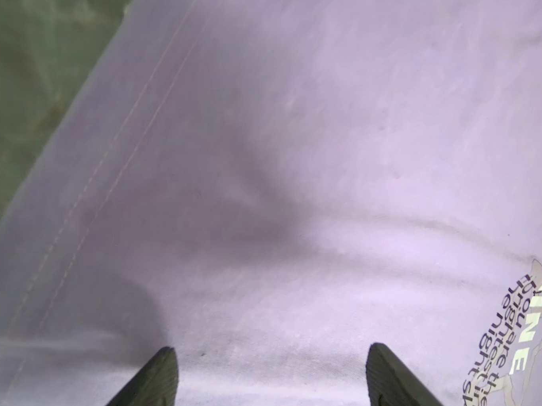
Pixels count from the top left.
> Horizontal and vertical move so the jaws point at the lavender cloth at (325, 169) in centimetres?
Right 2.5 centimeters, then up 5.0 centimeters.
> Tool tip moves 10 centimeters along its heading. Still short of the lavender cloth at (325, 169) afterwards? Return a boolean.
False
